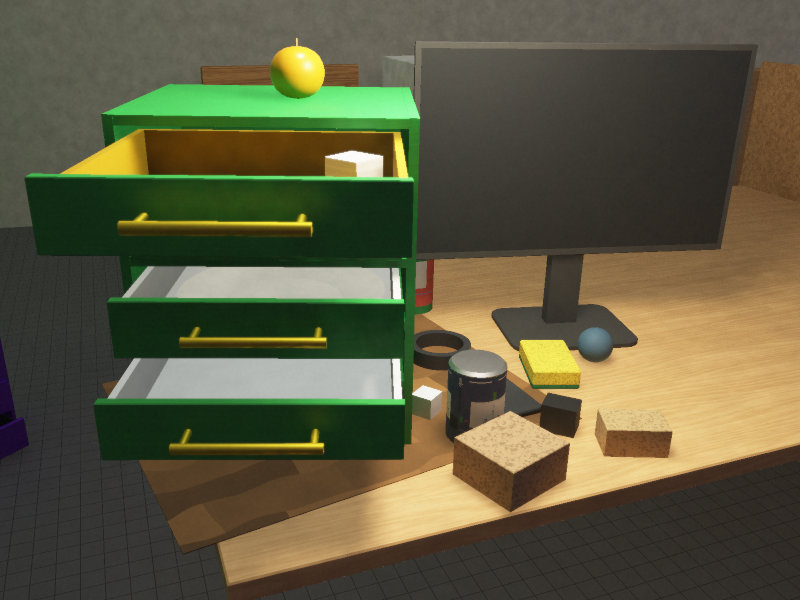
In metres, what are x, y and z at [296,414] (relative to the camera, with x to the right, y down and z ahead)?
(-0.103, 0.114, 0.756)

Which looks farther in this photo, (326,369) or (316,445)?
(326,369)

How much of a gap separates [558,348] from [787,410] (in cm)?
33.0

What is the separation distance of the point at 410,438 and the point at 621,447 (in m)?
0.27

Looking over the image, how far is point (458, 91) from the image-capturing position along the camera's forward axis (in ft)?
3.73

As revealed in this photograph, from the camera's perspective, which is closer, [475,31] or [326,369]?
[326,369]

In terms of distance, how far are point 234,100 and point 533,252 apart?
56.0 centimetres

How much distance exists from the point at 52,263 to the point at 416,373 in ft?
10.03

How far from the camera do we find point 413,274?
0.89 meters

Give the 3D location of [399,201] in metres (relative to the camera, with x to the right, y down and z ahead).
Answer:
(0.000, -0.080, 0.613)

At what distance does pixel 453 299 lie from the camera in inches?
56.91

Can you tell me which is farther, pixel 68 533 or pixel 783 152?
pixel 783 152

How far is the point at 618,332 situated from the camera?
4.237 ft

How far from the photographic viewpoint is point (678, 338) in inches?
51.06

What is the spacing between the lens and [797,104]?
2151 millimetres

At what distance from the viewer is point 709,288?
1.52 m

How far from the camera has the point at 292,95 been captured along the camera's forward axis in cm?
93.9

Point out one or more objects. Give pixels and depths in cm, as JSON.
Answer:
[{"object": "block", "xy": [560, 414], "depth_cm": 99.1}, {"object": "can", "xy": [474, 390], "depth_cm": 93.0}]
